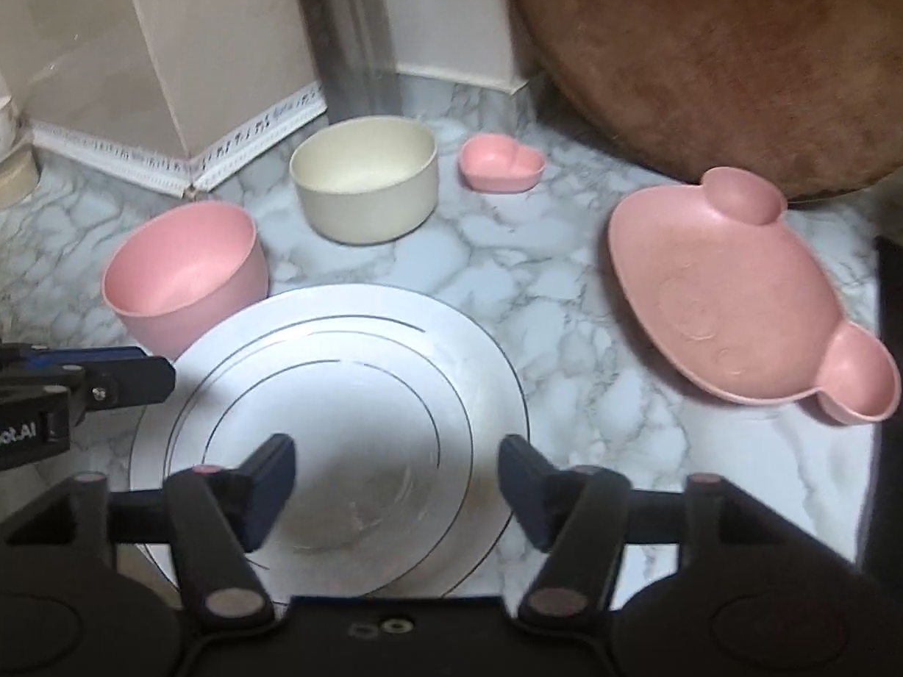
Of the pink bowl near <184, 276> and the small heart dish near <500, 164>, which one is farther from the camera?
the small heart dish
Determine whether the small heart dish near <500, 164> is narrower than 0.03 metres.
no
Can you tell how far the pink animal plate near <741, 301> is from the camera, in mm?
327 millimetres
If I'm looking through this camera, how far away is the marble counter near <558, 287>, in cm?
36.2 centimetres
